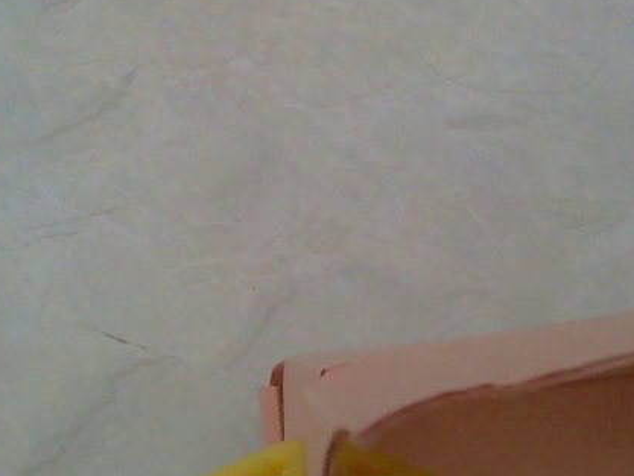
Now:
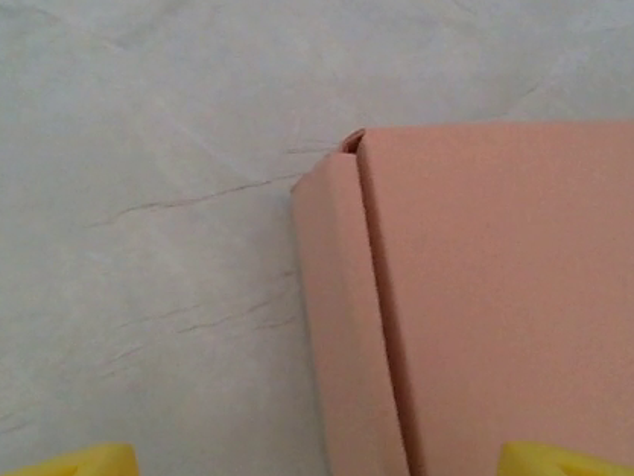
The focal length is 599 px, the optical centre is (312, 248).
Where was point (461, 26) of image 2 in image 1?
[476, 292]
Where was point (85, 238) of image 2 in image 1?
out of view
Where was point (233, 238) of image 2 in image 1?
out of view
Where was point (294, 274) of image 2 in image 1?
out of view
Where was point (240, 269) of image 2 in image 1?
out of view
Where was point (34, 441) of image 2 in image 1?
out of view
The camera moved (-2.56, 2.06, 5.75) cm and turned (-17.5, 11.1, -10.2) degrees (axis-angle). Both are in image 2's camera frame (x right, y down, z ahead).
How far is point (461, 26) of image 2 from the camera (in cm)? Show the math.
Same point in image 1: (476, 292)
Lens distortion: small
With the camera's turn undone = (476, 292) rotated by (17.5, -11.1, 10.2) degrees = (364, 127)
Shift in y = 127 − 26 = 101 px
Pixels from centre = 127 − 248 = -121 px
Depth = (focal length × move down − pixels from centre × move ahead) / shift = (599 × 2.06 − (-121) × 5.75) / 101 = (1233.94 − (-695.75)) / 101 = 1929.69 / 101 = 19.1 cm
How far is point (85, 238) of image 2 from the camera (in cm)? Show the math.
Same point in image 1: out of view, so can't triangulate
Depth by eye ≈ 14.2 cm
